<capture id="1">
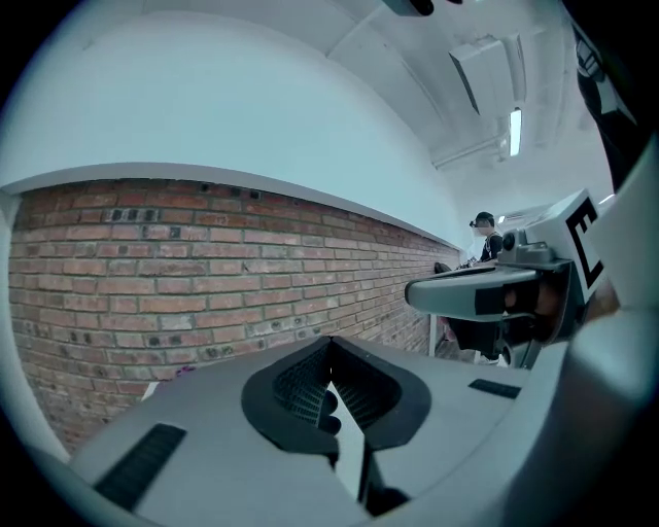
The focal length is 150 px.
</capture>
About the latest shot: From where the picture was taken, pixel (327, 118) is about 0.66 m away.
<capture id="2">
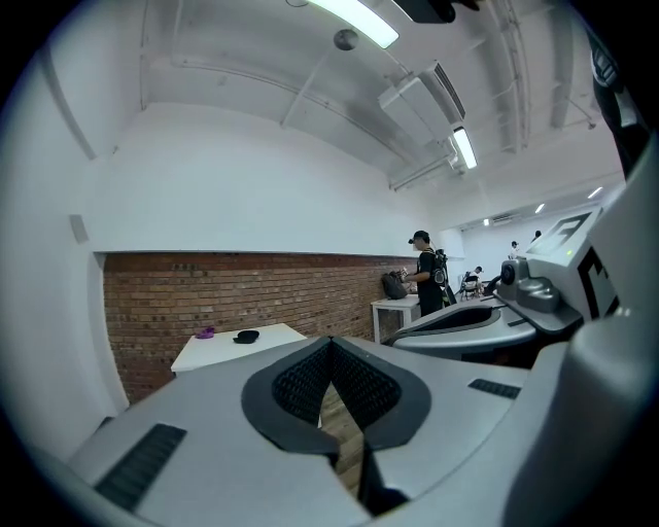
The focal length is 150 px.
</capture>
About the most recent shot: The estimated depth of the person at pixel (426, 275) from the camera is 1.66 m.
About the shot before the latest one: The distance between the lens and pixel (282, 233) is 0.62 m.
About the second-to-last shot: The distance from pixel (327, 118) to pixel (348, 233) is 0.65 m.
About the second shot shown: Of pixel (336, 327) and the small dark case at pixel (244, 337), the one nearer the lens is the small dark case at pixel (244, 337).
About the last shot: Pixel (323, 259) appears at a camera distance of 1.79 m.
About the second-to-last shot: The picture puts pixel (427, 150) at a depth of 2.11 m.
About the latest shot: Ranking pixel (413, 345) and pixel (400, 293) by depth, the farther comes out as pixel (400, 293).
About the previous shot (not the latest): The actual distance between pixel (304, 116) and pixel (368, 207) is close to 0.54 m.
